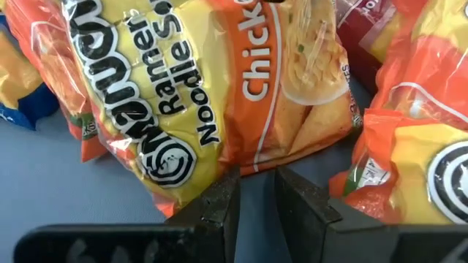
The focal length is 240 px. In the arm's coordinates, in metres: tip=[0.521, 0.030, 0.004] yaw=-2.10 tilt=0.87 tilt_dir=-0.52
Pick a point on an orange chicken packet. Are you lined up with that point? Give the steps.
Orange chicken packet: pixel (241, 95)
Going straight down, the gripper lands at: (257, 175)
Gap right in the picture ≈ -0.008 m
Gap up in the picture ≈ 0.022 m
Picture right, in the arm's axes = (cos(yaw), sin(yaw)) = (cos(-2.10), sin(-2.10)) = (-0.505, -0.863)
Picture up, in the arm's axes = (-sin(yaw), cos(yaw)) = (0.863, -0.505)
Move = gap right × picture right + gap up × picture up = -0.008 × (-0.505, -0.863) + 0.022 × (0.863, -0.505) = (0.023, -0.004) m
Goal = tip + move = (0.521, 0.030) + (0.023, -0.004) = (0.544, 0.026) m
Distance to move = √(0.023² + (-0.004)²) = 0.023 m
Lined up (within 0.02 m)? 0.023 ≥ 0.02, so no
